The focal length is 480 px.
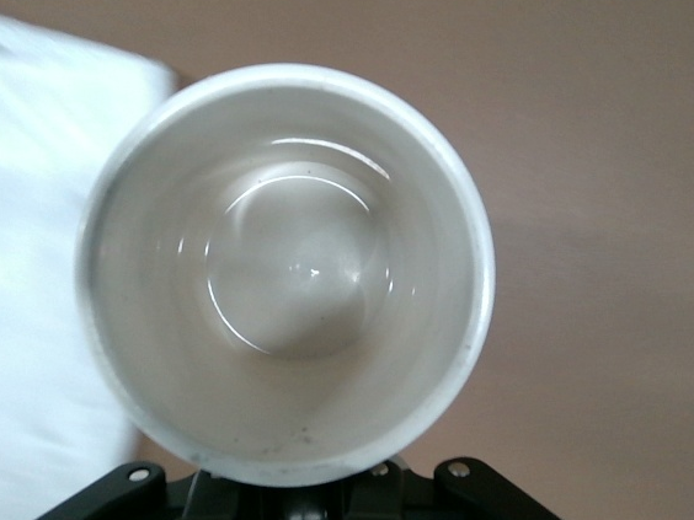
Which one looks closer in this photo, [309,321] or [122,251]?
[122,251]

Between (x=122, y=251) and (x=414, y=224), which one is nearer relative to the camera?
(x=122, y=251)

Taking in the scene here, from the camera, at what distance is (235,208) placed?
0.593ft

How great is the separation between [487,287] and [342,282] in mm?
80

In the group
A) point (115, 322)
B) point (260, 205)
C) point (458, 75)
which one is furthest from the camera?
point (458, 75)

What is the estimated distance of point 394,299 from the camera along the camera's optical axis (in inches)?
7.10

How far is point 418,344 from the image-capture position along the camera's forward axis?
140 millimetres

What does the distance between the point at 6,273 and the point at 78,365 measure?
0.070 m

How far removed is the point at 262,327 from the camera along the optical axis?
18.8 centimetres

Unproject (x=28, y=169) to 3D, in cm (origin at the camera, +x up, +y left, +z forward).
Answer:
(5.3, 18.6, 27.4)

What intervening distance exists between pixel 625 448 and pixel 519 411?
6.8 centimetres

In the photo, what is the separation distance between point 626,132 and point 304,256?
212 millimetres

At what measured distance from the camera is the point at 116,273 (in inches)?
4.92

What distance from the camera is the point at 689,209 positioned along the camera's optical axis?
0.904ft

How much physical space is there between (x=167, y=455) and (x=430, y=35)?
0.300 m

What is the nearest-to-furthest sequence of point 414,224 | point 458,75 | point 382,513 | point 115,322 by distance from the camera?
1. point 382,513
2. point 115,322
3. point 414,224
4. point 458,75

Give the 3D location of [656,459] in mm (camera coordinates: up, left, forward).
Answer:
(-120, -186, 286)

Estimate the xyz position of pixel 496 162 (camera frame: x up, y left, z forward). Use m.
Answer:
(0.057, -0.087, 0.277)

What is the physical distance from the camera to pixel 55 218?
27.8cm

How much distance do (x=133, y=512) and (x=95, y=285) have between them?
52 millimetres

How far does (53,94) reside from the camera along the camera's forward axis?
26.9cm

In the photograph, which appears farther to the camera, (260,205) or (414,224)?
(260,205)

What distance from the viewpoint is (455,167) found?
4.48 inches
